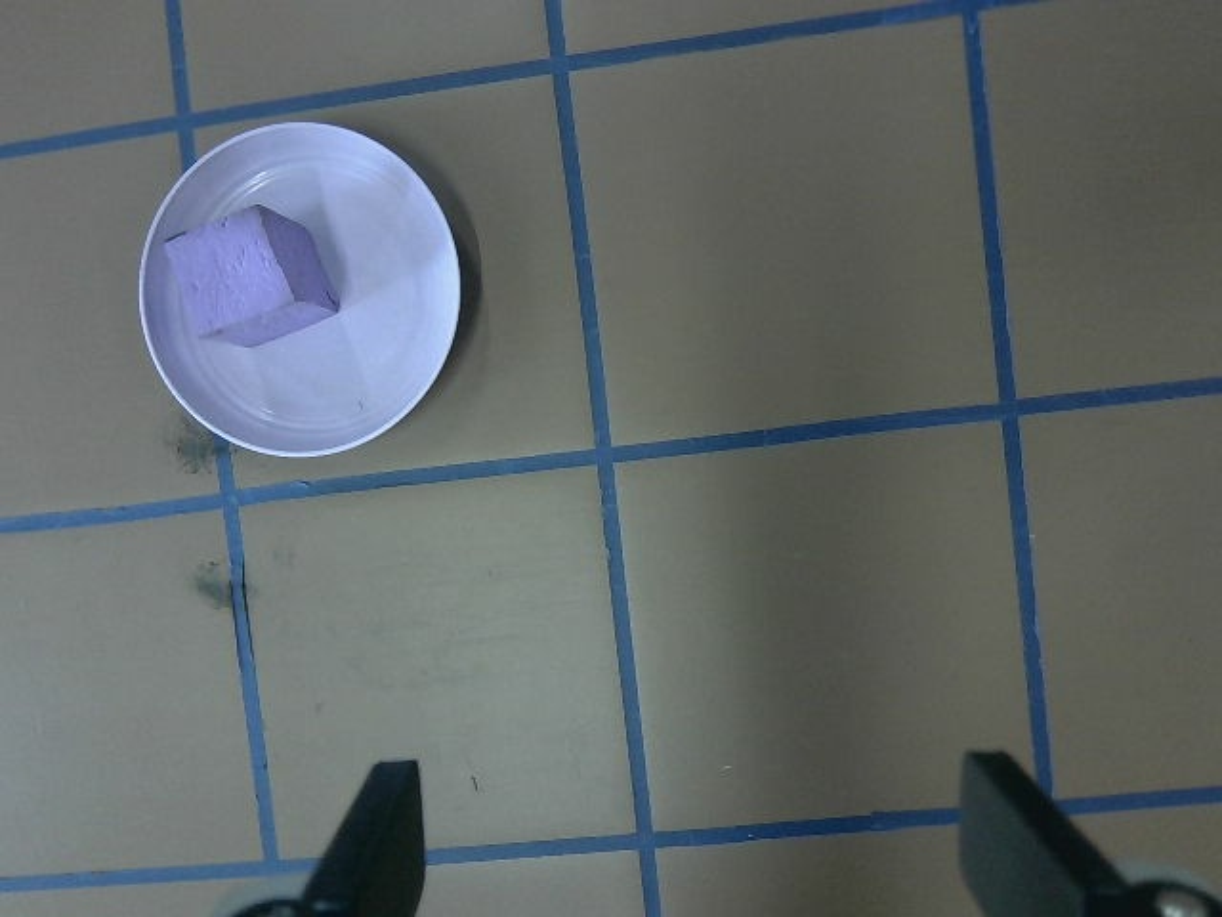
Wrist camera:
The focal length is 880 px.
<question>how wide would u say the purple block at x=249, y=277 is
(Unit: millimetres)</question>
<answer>approx. 84 millimeters</answer>
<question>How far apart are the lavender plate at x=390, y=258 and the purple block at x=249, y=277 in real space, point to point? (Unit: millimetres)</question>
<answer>approx. 87 millimeters</answer>
